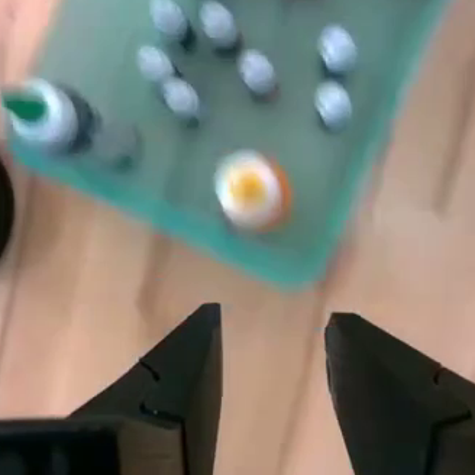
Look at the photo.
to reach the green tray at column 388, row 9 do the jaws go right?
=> Yep.
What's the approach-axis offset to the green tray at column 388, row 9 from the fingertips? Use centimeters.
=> 22.1 cm.
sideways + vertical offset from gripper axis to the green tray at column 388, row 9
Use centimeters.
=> Right: 8.2 cm, then up: 9.4 cm.
